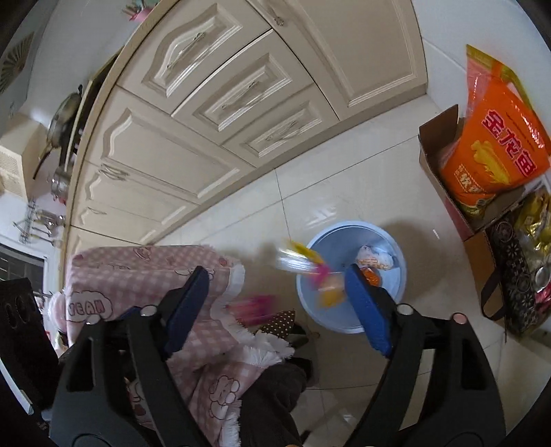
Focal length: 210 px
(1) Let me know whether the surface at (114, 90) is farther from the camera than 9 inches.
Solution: yep
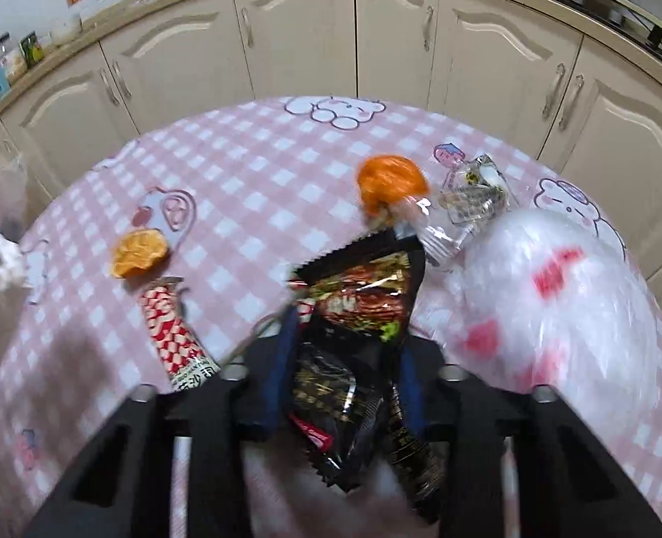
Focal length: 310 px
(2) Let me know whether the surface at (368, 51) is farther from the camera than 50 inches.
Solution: nope
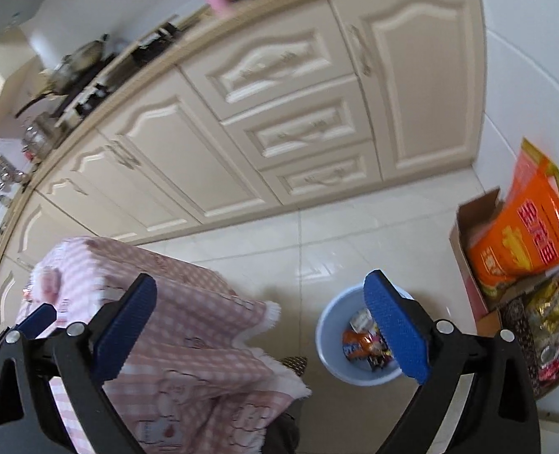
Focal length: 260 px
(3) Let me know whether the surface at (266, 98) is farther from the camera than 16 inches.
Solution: yep
